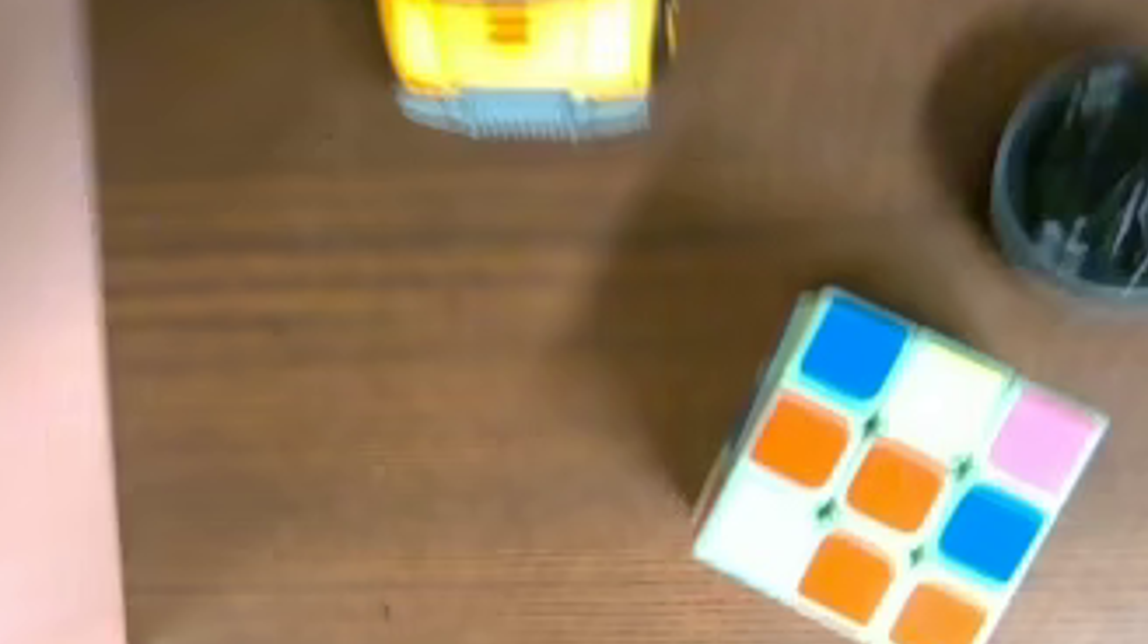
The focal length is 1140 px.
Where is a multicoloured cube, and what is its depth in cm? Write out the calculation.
Location: (904, 460)
Edge pixels: (754, 414), (1032, 555)
Span in the image = √((1032 - 754)² + (555 - 414)²) = 312 px
Physical span ≈ 5.7 cm
Depth = focal length × physical span / span in the image = 1140 × 5.7 / 312 = 20.8 cm
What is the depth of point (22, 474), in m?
0.257
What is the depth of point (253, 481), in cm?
29.2
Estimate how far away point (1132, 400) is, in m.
0.257
